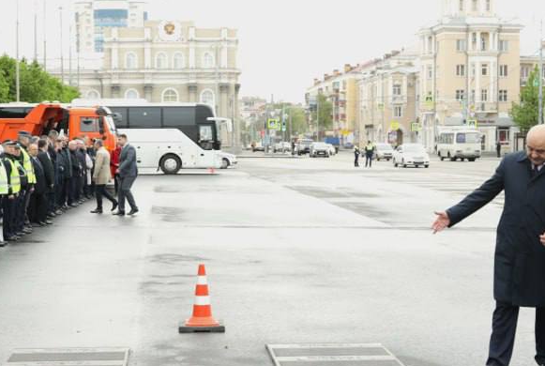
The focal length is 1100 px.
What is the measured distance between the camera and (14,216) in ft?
67.4

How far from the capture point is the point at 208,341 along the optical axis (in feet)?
32.9

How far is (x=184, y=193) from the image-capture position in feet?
119

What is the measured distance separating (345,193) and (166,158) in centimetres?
1965

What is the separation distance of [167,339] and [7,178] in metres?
10.1

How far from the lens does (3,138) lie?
49648mm

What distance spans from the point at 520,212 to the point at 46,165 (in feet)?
54.1

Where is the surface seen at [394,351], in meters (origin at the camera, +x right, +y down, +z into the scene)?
(1.06, 1.46, 9.61)

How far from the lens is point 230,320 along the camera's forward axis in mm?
11201

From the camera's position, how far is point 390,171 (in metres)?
61.2

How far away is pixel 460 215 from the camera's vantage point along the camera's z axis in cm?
913

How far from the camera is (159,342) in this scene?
998cm

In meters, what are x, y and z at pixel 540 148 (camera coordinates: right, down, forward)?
(2.00, -0.25, 8.45)

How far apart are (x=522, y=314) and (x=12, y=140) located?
12.1 meters

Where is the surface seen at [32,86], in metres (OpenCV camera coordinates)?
(-17.10, -6.86, 77.92)

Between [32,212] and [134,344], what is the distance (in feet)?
47.4

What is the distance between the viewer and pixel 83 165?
31515 mm
